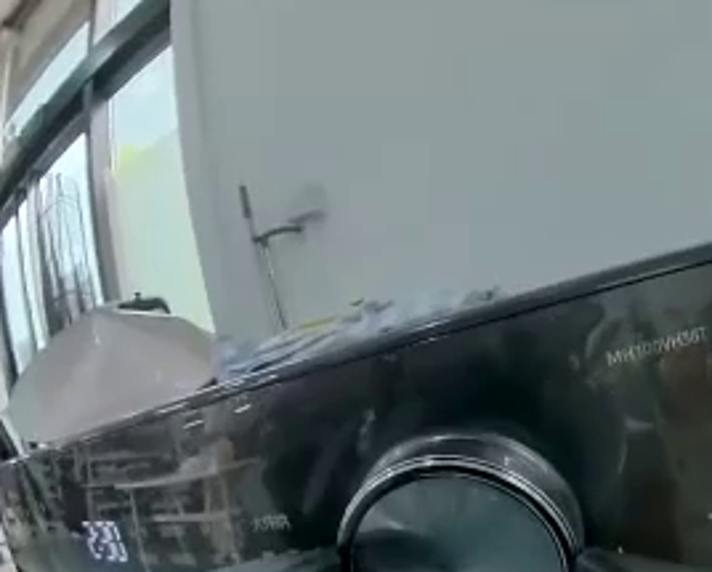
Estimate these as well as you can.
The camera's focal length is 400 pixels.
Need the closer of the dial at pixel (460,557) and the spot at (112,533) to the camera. Closer: the dial at pixel (460,557)
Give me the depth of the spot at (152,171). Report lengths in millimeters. Maybe 1662 mm.
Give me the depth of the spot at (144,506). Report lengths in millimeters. It's roughly 149 mm from the lens.
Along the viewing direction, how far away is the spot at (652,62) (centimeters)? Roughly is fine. About 67 cm.
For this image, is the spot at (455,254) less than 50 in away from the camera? yep
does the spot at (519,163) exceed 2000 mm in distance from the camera nope
